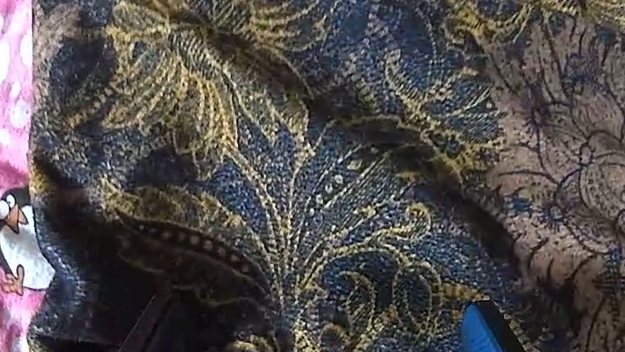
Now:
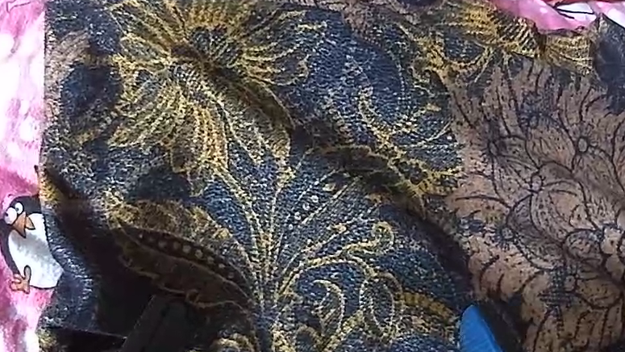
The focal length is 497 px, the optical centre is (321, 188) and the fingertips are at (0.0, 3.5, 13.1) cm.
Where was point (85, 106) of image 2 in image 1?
[76, 84]
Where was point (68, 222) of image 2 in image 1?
[61, 215]
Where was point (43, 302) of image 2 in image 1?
[37, 305]
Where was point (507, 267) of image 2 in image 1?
[557, 251]
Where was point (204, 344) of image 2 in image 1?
[217, 347]
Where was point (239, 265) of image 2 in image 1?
[255, 256]
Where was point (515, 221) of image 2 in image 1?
[563, 198]
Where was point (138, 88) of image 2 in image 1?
[134, 61]
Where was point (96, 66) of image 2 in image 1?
[88, 40]
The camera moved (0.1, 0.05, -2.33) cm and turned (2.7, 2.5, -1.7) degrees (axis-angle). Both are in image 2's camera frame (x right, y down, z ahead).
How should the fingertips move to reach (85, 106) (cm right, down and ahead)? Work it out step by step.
In image 1: (76, 84)
Lens distortion: large, but it mostly cancels out here
Without the rotation = (76, 84) rotated by (-2.7, -2.5, 1.7) degrees = (54, 99)
Disparity in x = 54 - 85 = -31 px
Pixels from centre = 54 - 321 = -267 px
Depth = (focal length * move right - pixels from centre * move ahead) / disparity = (497 * 0.1 - (-267) * (-2.33)) / (-31) = (49.7 - 622.11) / (-31) = -572.41 / (-31) = 18.5 cm
Right of the camera ~ -9.7 cm
Down from the camera ~ -3.4 cm
From the fingertips = (right, down, depth) - fingertips = (-9.7, -3.4, 18.5) - (0.0, 3.5, 13.1) = (-9.7, -6.9, 5.4) cm
Between the fingers? no
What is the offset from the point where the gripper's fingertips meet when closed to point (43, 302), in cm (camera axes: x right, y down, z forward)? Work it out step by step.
In image 1: (37, 305)
Lens distortion: large, but it mostly cancels out here
Without the rotation = (37, 305) rotated by (-2.7, -2.5, 1.7) degrees = (0, 324)
Disparity in x = 0 - 43 = -43 px
Pixels from centre = 0 - 321 = -321 px
Depth = (focal length * move right - pixels from centre * move ahead) / disparity = (497 * 0.1 - (-321) * (-2.33)) / (-43) = (49.7 - 747.93) / (-43) = -698.23 / (-43) = 16.2 cm
Right of the camera ~ -10.4 cm
Down from the camera ~ 4.3 cm
From the fingertips = (right, down, depth) - fingertips = (-10.4, 4.3, 16.2) - (0.0, 3.5, 13.1) = (-10.4, 0.8, 3.1) cm
Between the fingers? no
